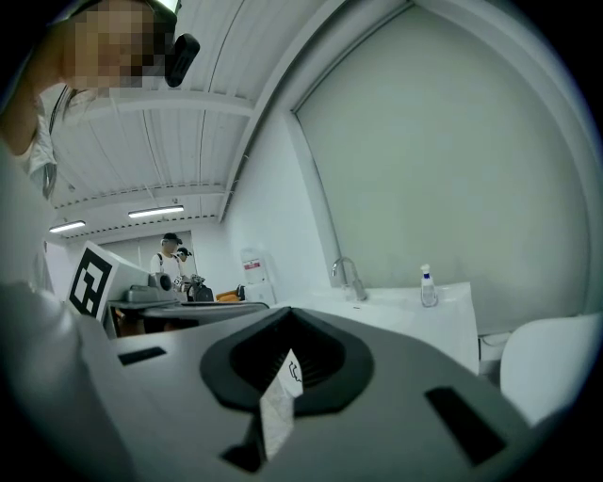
does the surface at (368, 181) sit further than 400 millimeters away from the lens
Yes or no?
Answer: yes
What's the camera's distance to the surface at (412, 168)? Give it in mm.
Answer: roughly 604 millimeters
whats closer to the camera the surface at (220, 172) or the surface at (298, 217)
Answer: the surface at (298, 217)
Compared with the surface at (320, 124), is the surface at (353, 117) farther from the camera? Yes or no?
Answer: no
Let me know the depth of the surface at (353, 243). Give it in mm.
Answer: roughly 966 millimeters
